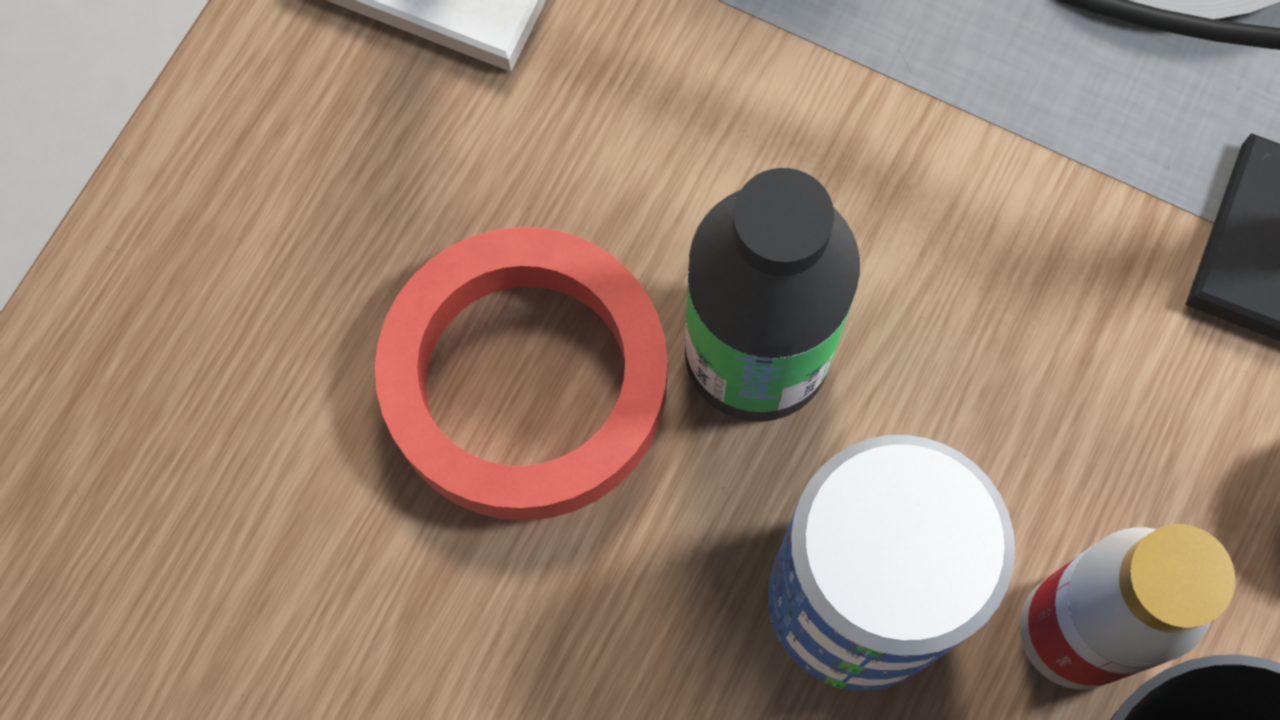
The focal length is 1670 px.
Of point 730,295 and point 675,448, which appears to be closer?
point 730,295

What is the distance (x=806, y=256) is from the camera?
1.620 feet

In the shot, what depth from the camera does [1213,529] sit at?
61.4 centimetres

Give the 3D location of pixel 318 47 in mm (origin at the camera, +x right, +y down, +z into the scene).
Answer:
(-129, -126, 673)

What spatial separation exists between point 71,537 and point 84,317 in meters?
0.085

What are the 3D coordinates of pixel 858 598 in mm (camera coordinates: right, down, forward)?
(64, 69, 486)

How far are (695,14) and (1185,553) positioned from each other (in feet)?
1.000

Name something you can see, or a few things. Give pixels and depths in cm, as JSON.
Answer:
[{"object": "bottle", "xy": [768, 295], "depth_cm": 51.6}]

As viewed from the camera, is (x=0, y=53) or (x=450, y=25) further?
(x=0, y=53)

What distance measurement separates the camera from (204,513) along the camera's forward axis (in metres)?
0.620

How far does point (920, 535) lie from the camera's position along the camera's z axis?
491 millimetres

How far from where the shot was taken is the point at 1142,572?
1.585ft

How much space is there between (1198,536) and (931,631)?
8.3 cm

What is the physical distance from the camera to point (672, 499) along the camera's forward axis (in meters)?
0.619

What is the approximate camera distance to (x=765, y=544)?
614 millimetres

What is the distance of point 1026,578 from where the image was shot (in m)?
0.609

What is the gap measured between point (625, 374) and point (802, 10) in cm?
17.5

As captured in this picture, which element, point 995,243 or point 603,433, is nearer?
point 603,433
